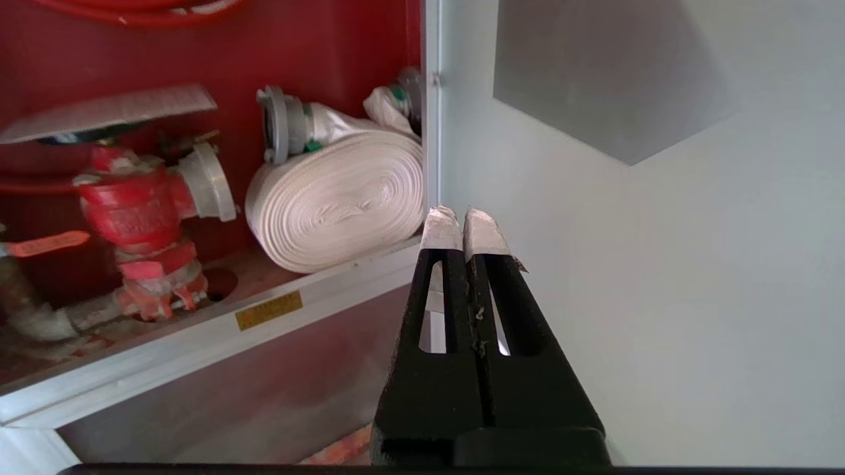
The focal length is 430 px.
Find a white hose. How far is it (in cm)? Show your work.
Pixel: (335, 202)
Edges: (252, 231), (421, 172)
Apparent size = sqrt((421 - 252)^2 + (231 - 172)^2) = 179 px
True size ≈ 26.5 cm
Depth = focal length * true size / apparent size = 430 * 26.5 / 179 = 63.7 cm
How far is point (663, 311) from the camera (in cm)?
32.3
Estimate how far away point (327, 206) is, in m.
0.634
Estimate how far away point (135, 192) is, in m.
0.497
